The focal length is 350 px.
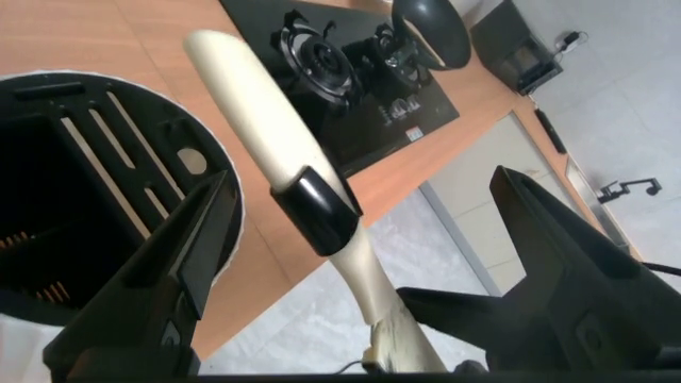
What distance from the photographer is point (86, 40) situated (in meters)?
0.397

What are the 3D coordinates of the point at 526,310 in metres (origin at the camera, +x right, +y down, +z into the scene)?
(0.090, 0.056, 0.164)

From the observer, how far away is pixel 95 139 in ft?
0.559

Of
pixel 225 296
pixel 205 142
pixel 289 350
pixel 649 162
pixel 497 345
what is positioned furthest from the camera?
pixel 649 162

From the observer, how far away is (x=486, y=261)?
212.9 cm

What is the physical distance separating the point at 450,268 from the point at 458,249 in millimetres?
171

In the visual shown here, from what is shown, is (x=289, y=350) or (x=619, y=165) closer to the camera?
(x=289, y=350)

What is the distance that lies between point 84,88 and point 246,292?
26.8 cm

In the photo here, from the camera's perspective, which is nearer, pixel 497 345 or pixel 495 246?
pixel 497 345

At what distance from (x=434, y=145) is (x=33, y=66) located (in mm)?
763

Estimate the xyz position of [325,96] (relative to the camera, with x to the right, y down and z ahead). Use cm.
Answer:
(-2.5, -18.4, 66.1)

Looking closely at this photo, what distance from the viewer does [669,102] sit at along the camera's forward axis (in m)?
1.577

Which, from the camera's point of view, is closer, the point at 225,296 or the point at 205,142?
the point at 205,142

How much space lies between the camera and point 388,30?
33.95 inches

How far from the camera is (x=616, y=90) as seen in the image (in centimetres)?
165.3

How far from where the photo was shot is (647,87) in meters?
1.595

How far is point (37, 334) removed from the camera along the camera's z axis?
128 mm

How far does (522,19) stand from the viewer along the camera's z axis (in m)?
1.422

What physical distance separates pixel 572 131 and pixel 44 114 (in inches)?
85.02

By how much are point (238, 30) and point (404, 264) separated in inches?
60.57

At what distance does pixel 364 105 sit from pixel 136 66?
17.12 inches

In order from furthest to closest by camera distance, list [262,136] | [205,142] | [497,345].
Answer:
1. [205,142]
2. [497,345]
3. [262,136]

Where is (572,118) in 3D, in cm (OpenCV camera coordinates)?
(122.1, -38.4, 178.3)
